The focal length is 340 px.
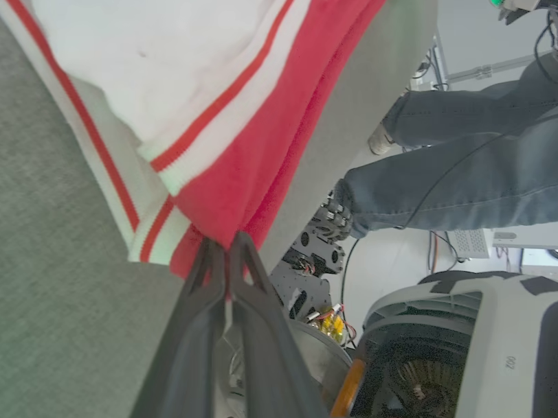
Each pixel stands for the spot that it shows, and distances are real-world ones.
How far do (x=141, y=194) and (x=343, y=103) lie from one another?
19.7cm

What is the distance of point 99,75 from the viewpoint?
11.2cm

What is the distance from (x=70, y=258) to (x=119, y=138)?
0.05 m

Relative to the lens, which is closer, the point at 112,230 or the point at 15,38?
the point at 15,38

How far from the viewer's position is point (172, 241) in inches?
5.35

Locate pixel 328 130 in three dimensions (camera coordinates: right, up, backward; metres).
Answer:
(0.037, 0.060, -0.260)

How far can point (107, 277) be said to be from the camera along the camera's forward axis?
0.13 metres

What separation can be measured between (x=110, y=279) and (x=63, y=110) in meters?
0.07

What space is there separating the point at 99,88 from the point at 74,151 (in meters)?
0.03

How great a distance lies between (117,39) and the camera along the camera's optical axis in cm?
11.5

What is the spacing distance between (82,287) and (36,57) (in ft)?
0.28

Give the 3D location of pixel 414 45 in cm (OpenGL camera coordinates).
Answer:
(15.1, 18.5, -38.7)

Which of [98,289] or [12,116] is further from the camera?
[98,289]

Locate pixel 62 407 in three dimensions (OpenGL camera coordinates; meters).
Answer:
(-0.084, -0.078, -0.124)

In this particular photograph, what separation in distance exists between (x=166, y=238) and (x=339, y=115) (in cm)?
18.7

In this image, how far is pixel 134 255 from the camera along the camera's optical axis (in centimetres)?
13.6

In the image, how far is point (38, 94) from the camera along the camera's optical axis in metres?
0.10

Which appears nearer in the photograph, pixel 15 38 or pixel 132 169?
pixel 15 38

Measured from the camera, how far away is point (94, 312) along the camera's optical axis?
0.429 ft

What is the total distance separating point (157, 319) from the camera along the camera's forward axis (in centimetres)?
15.3

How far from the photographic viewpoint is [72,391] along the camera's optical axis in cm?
12.7
